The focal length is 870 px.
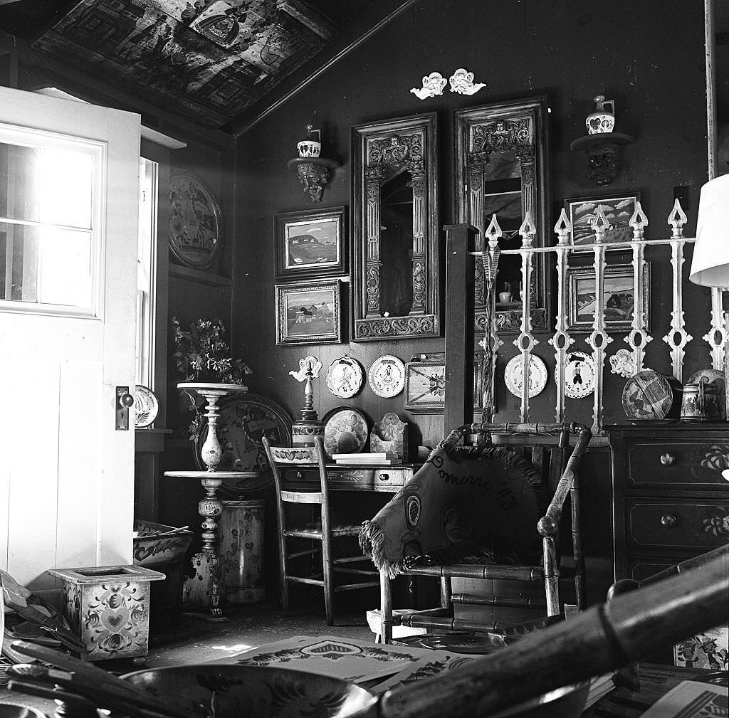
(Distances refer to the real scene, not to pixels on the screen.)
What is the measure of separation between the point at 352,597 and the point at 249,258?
8.14 feet

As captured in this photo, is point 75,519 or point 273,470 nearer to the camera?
point 75,519

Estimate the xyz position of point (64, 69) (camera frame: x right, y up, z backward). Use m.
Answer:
(-1.76, 1.70, -5.12)

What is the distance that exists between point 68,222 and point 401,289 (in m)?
2.33

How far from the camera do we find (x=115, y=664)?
12.4ft

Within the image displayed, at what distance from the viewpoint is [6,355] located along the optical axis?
12.6 feet

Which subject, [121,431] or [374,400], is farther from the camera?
[374,400]

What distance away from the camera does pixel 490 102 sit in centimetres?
557

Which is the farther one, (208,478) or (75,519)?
(208,478)

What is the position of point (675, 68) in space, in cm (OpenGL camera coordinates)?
(182, 170, -511)

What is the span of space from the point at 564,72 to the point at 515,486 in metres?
3.10

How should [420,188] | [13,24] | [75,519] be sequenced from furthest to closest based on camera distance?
[420,188], [13,24], [75,519]

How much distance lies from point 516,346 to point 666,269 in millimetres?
978

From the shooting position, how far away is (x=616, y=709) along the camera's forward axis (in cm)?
62

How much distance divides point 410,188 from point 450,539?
315 cm

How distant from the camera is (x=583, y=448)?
3.35 meters

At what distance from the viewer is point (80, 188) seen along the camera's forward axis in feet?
13.6

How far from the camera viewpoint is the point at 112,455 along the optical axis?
4090 mm

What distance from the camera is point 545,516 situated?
3025mm

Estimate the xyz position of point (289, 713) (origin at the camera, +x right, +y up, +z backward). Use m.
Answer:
(-0.05, -0.22, -0.53)

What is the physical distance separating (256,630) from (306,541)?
3.84 ft

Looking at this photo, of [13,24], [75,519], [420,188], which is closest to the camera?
[75,519]

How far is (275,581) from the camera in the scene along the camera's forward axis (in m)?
5.86
